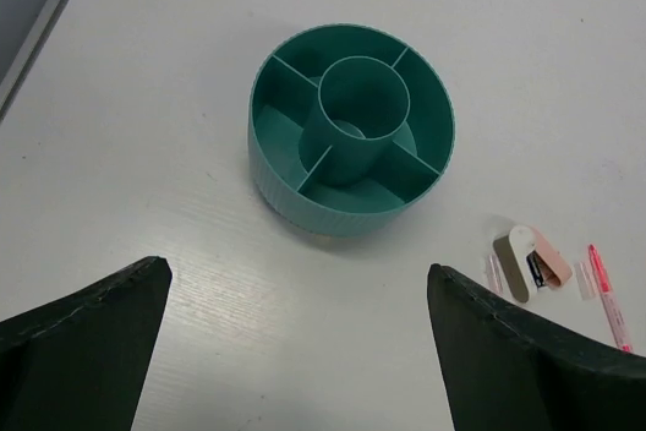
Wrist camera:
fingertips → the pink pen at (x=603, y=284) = 40.0 centimetres
